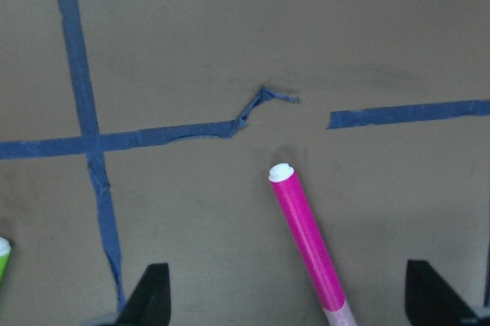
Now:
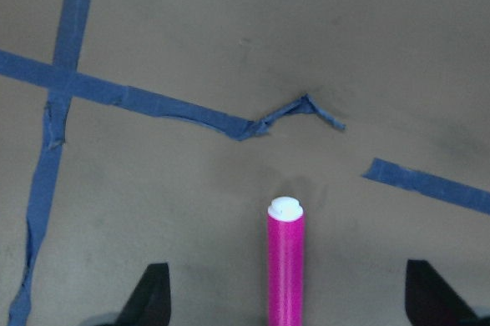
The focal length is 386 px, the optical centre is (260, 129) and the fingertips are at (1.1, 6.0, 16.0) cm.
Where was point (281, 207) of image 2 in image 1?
[276, 172]
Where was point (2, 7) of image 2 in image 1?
[34, 110]
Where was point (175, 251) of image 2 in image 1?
[217, 233]
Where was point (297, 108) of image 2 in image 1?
[261, 99]
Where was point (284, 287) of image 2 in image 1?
[301, 228]
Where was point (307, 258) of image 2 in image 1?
[312, 202]
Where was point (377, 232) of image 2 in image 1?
[356, 164]
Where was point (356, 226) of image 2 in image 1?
[338, 166]
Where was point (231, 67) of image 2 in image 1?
[203, 89]
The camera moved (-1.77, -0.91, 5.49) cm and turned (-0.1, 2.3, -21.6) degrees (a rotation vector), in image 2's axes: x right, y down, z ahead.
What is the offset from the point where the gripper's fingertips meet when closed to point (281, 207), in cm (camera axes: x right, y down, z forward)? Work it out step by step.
Same point in image 1: (276, 172)
Lens distortion: small
Without the rotation = (276, 172) rotated by (0.1, -2.3, 21.6) degrees = (244, 171)
Parallax in x = 244 − 281 = -37 px
Pixels from centre = 244 − 260 = -16 px
Depth = (focal length × move right − pixels from centre × move ahead) / parallax = (386 × (-1.77) − (-16) × 5.49) / (-37) = (-683.22 − (-87.84)) / (-37) = -595.38 / (-37) = 16.1 cm
Right of the camera = (x − centre x) × depth / focal length = (281 − 260) × 16.1 / 386 = 0.9 cm
Down from the camera = (y − centre y) × depth / focal length = (207 − 129) × 16.1 / 386 = 3.3 cm
Offset = (right, down, depth) − fingertips = (0.9, 3.3, 16.1) − (1.1, 6.0, 16.0) = (-0.2, -2.7, 0.1) cm
Between the fingers? no
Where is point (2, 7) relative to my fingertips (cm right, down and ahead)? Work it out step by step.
Same point in image 1: (34, 110)
Lens distortion: small
Without the rotation = (34, 110) rotated by (0.1, -2.3, 21.6) degrees = (37, 22)
Parallax in x = 37 − 2 = 35 px
Pixels from centre = 37 − 260 = -223 px
Depth = (focal length × move right − pixels from centre × move ahead) / parallax = (386 × (-1.77) − (-223) × 5.49) / 35 = (-683.22 − (-1224.27)) / 35 = 541.05 / 35 = 15.5 cm
Right of the camera = (x − centre x) × depth / focal length = (2 − 260) × 15.5 / 386 = -10.4 cm
Down from the camera = (y − centre y) × depth / focal length = (7 − 129) × 15.5 / 386 = -4.9 cm
Offset = (right, down, depth) − fingertips = (-10.4, -4.9, 15.5) − (1.1, 6.0, 16.0) = (-11.5, -10.9, -0.5) cm
Between the fingers? no
